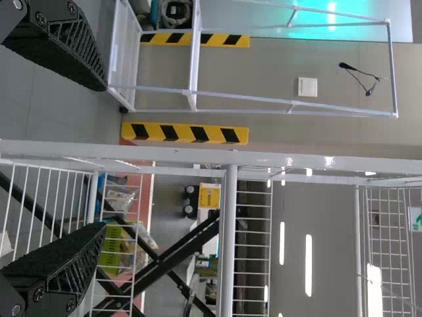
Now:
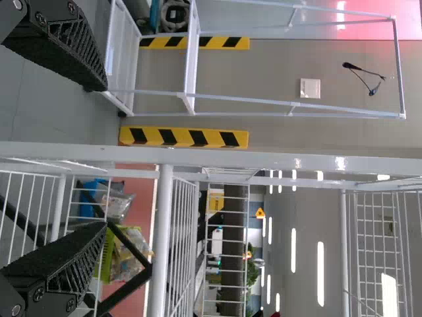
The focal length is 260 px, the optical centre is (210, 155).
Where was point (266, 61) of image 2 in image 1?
[265, 60]
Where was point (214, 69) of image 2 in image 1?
[214, 67]
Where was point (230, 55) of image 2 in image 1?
[231, 53]
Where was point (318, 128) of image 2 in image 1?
[313, 126]
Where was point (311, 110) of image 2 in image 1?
[307, 108]
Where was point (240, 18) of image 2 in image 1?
[240, 17]
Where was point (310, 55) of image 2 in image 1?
[307, 55]
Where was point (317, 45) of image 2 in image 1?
[315, 45]
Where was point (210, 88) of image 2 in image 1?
[210, 86]
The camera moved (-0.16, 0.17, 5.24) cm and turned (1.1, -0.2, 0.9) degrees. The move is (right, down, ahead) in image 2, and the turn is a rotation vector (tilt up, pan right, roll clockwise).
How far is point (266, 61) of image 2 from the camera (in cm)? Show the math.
Same point in image 1: (265, 60)
Lens distortion: small
Corrected for the turn = (265, 60) rotated by (-1.1, 0.2, -0.9) degrees = (264, 65)
Shift in y = 65 - 61 = 4 px, too small to triangulate
Depth ≈ 161.8 cm
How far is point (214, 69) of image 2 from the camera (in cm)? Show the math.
Same point in image 1: (214, 67)
Lens distortion: small
Corrected for the turn = (214, 67) rotated by (-1.1, 0.2, -0.9) degrees = (214, 72)
Shift in y = 72 - 69 = 3 px, too small to triangulate
Depth ≈ 164.2 cm
